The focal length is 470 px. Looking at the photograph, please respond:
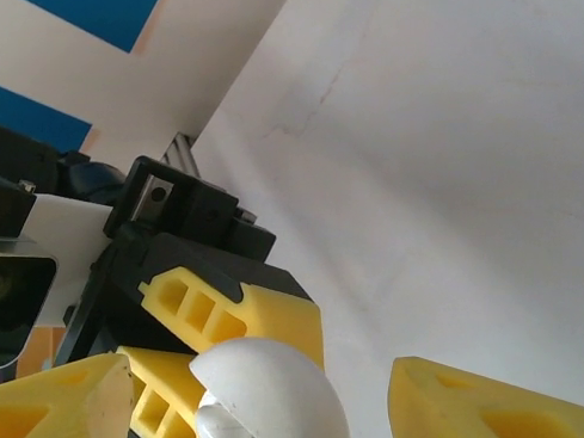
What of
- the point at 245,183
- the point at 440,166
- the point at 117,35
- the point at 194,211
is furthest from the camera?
the point at 117,35

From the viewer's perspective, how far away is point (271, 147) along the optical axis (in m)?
0.529

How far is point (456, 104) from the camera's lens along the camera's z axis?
358 mm

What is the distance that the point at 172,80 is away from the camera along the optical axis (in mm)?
682

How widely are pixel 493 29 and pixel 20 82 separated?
573mm

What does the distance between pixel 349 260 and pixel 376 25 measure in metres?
0.232

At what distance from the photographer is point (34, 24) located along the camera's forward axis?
56.5 cm

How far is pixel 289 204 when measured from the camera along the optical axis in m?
0.474

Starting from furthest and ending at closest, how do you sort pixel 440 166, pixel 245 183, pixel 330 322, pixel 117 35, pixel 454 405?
pixel 117 35 > pixel 245 183 > pixel 330 322 > pixel 440 166 > pixel 454 405

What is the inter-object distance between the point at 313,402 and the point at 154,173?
11.1cm

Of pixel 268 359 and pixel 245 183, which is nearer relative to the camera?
pixel 268 359

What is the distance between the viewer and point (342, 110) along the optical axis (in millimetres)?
456

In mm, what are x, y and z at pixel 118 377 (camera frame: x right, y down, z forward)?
(-31, 29, 83)

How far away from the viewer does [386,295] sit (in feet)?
1.160

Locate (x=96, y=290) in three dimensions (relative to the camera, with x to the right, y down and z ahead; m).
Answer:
(-0.072, 0.026, 0.167)

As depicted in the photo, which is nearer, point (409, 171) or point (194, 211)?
point (194, 211)

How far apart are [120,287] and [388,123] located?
300 millimetres

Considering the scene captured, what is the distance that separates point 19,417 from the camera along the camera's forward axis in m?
0.069

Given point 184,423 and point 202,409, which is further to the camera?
point 184,423

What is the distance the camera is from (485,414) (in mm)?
72

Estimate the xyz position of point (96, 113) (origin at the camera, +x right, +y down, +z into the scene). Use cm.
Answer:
(-28.9, -15.5, 66.8)

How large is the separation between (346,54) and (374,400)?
1.070 feet

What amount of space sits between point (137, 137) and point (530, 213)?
586 mm
